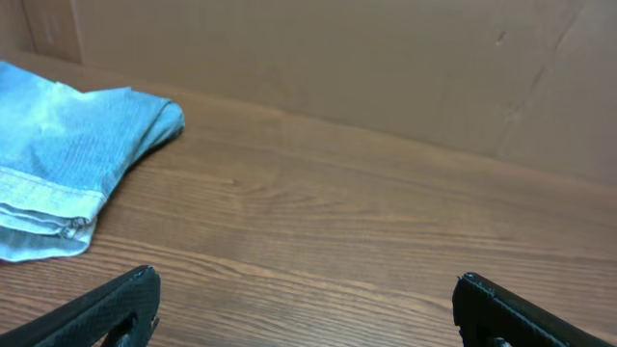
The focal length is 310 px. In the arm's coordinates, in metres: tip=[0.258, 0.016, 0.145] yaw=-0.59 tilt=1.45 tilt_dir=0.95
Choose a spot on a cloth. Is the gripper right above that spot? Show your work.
Cloth: pixel (75, 134)
Spot straight below the gripper: below the image
Gap right in the image ≈ -0.220 m
Gap up in the image ≈ 0.227 m
Image right, in the arm's axes = (cos(yaw), sin(yaw)) = (cos(-0.59), sin(-0.59)) = (0.831, -0.556)
Image up, in the arm's axes = (-sin(yaw), cos(yaw)) = (0.556, 0.831)
Move = gap right · image right + gap up · image up = -0.220 · (0.831, -0.556) + 0.227 · (0.556, 0.831) = (-0.057, 0.311) m
New position = tip + move = (0.258, 0.016) + (-0.057, 0.311) = (0.201, 0.327) m
Distance to move = √((-0.057)² + 0.311²) = 0.316 m
Lined up (within 0.02 m)? 0.316 ≥ 0.02, so no
